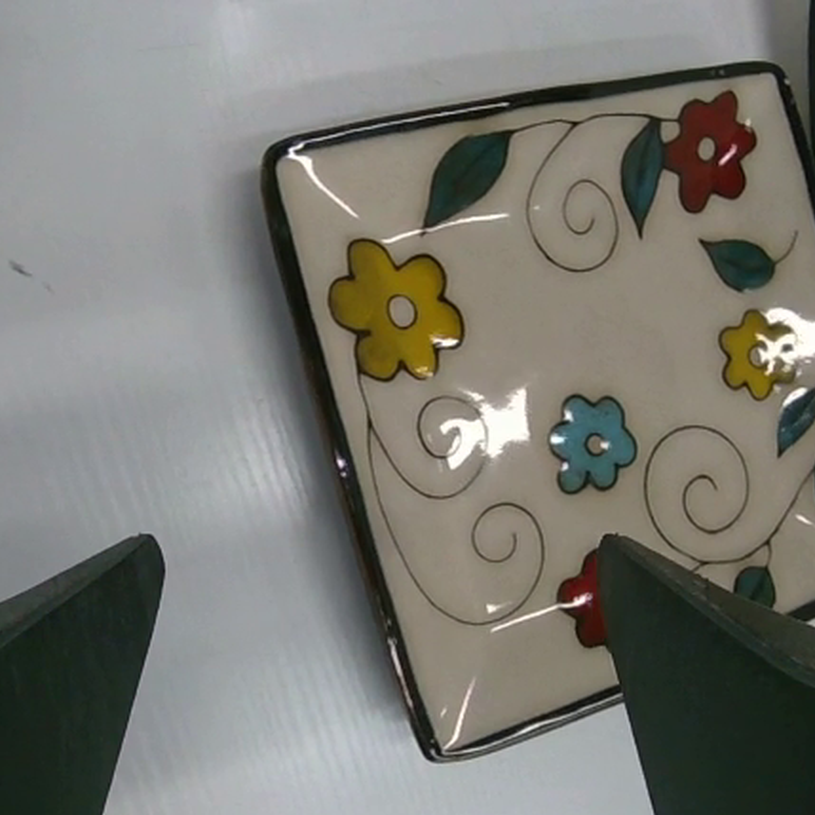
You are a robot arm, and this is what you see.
What lateral correction lines the TCP up with the flowered plate at (567, 304), in millimeters? Just the number. Positive means right. -> 67
Along the tool's pointing axis, how far past the tip is the flowered plate at (567, 304), in millimeters? Just the number. -> 134
